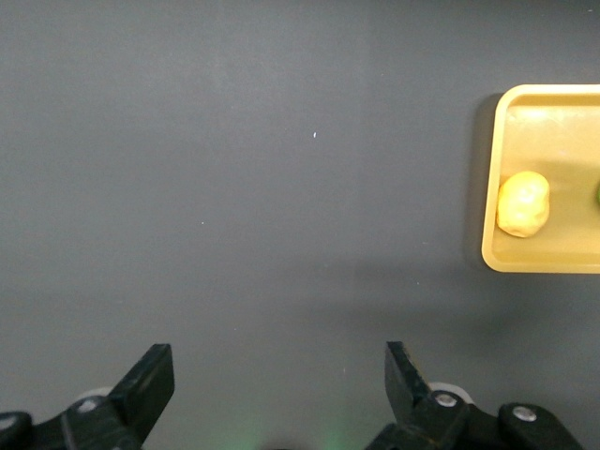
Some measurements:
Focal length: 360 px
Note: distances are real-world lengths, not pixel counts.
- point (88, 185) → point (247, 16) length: 0.349 m
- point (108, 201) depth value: 0.566 m
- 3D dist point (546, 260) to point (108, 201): 0.679 m
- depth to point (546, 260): 0.545 m
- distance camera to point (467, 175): 0.538 m
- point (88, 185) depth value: 0.562 m
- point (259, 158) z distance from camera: 0.545 m
